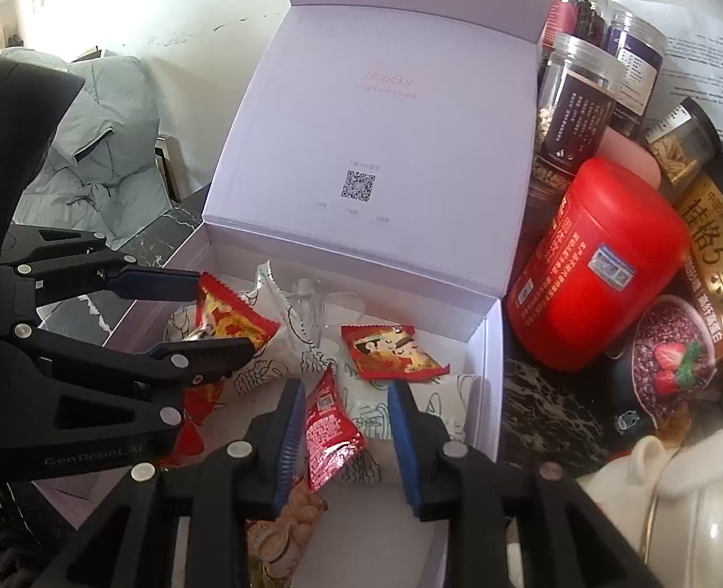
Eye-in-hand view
Is the spot at pixel (540, 285) nearer to the point the photo was taken from than the spot at pixel (85, 163)? Reply YES or NO.
=> YES
How far off is the spot at pixel (96, 265) from whoever took this picture? Use m. Tell me briefly.
=> 0.116 metres, roughly.
What is the Euclidean distance between the spot at pixel (245, 180) and the spot at pixel (85, 163)? Use m. Tell me briefly.
=> Estimated: 0.611 metres.
What distance separates the spot at pixel (558, 256) from the camera? Use m. Answer in a sentence.
=> It's about 0.192 metres away.
Let me know the depth of the spot at pixel (443, 319). Use m. Tell me briefly.
=> Depth: 0.229 metres.
Camera-to-spot at pixel (245, 180) range? Use m. Tell me briefly.
=> Looks like 0.216 metres.
What's the depth to the spot at pixel (281, 248)? Use m. Answer in a sentence.
=> That's 0.221 metres.
